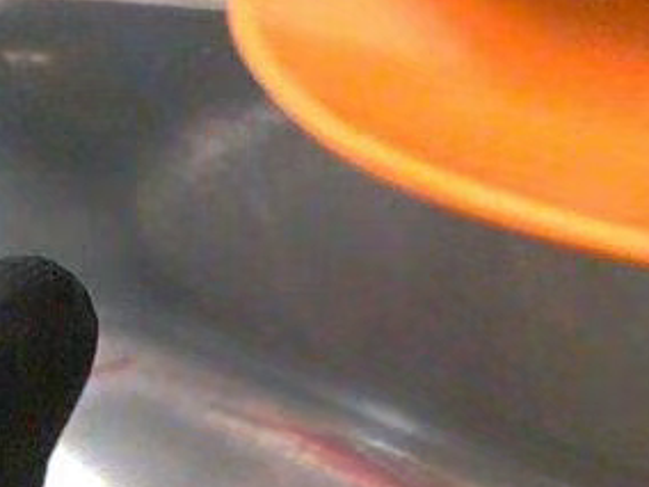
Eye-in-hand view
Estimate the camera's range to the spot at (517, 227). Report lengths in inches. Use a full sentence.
The spot at (517, 227) is at a depth of 3.6 inches.
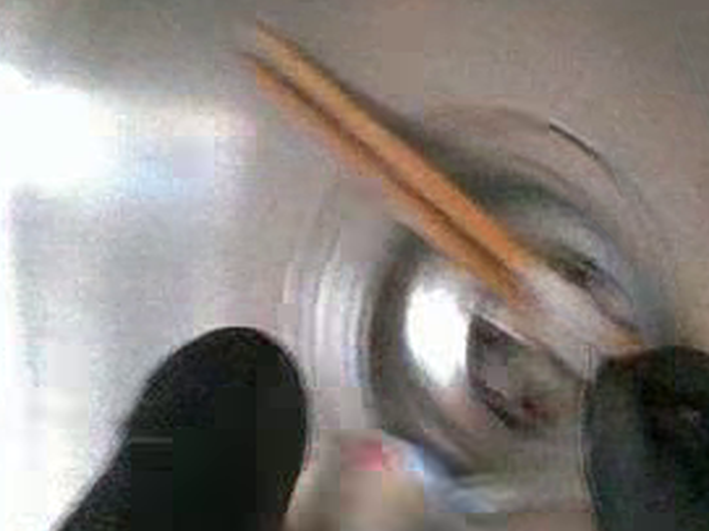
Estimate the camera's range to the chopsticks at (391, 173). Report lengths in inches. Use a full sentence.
The chopsticks at (391, 173) is at a depth of 10.8 inches.
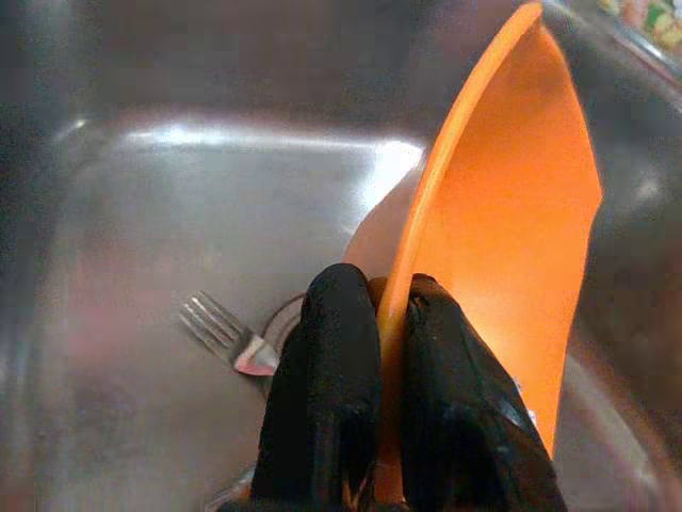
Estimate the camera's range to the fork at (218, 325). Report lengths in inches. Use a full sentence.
The fork at (218, 325) is at a depth of 9.0 inches.
